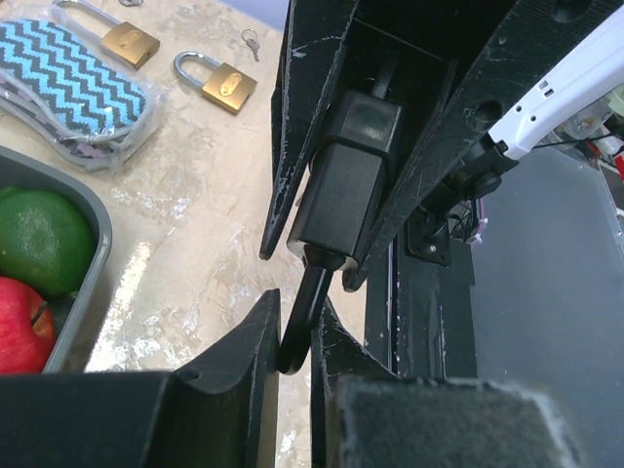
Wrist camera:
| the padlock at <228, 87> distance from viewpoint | 480 mm. |
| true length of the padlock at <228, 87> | 102 mm. |
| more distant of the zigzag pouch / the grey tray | The zigzag pouch. |
